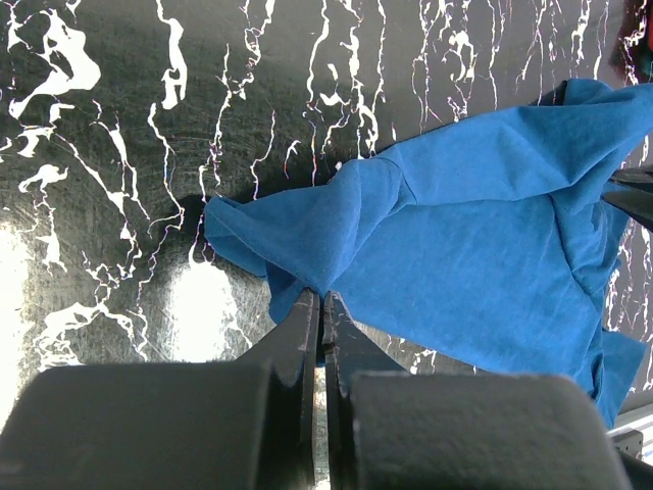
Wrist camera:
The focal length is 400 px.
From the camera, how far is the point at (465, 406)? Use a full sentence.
Seen from the camera, the point at (465, 406) lies at a depth of 3.2 centimeters.
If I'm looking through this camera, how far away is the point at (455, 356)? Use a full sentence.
In this image, the depth of the point at (455, 356) is roughly 35.9 centimeters.
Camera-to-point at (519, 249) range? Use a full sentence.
From the lens, the point at (519, 249) is about 39.8 centimeters away.
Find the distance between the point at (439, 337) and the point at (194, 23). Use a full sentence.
The distance separating the point at (439, 337) and the point at (194, 23) is roughly 29.9 centimeters.
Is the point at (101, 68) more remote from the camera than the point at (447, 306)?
nope
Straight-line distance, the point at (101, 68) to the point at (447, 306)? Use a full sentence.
A string stretched from the point at (101, 68) to the point at (447, 306) would measure 30.7 centimeters.
